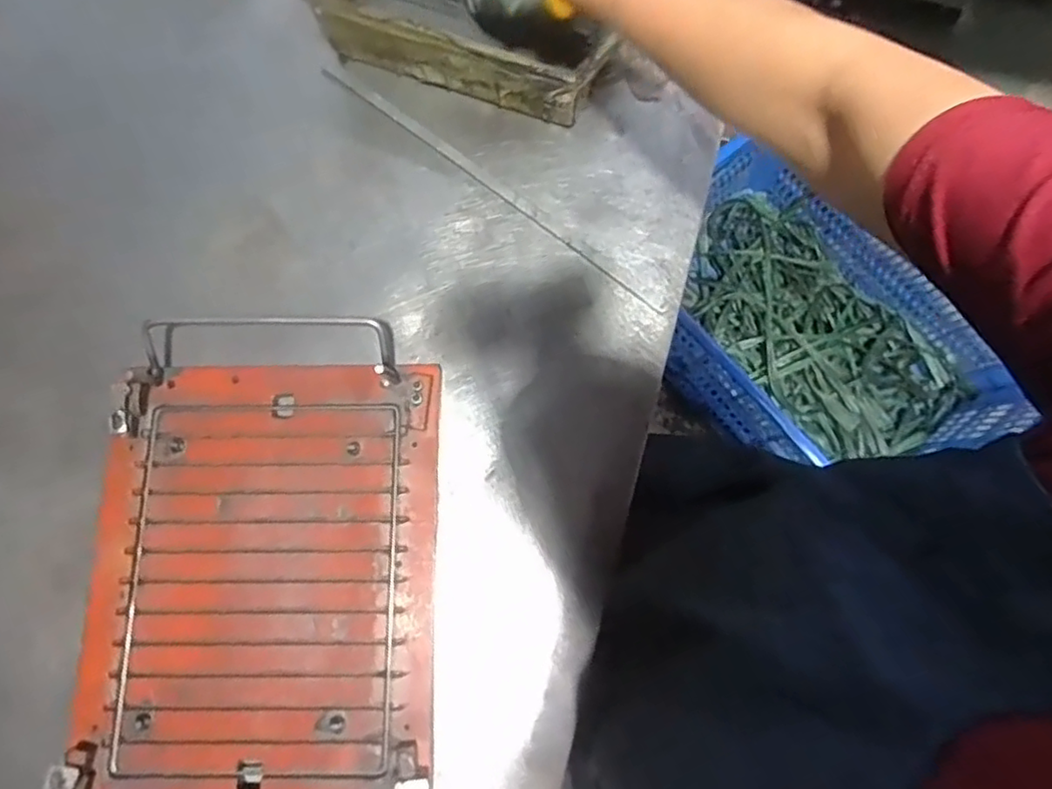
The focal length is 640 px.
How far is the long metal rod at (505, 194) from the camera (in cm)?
52.5
